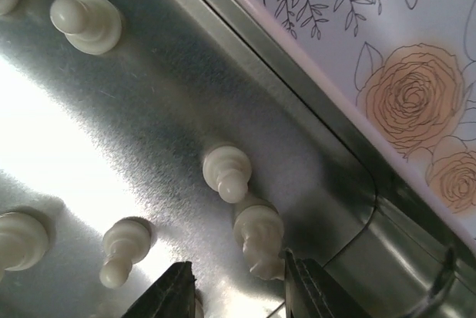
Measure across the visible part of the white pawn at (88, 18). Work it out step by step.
Actual size ≈ 1.6 cm
Edges: (67, 40), (107, 0)
Size in the image = √((107 − 67)² + (40 − 0)²) = 57 px
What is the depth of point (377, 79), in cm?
11.6
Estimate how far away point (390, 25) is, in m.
0.111
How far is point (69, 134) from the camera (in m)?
0.105
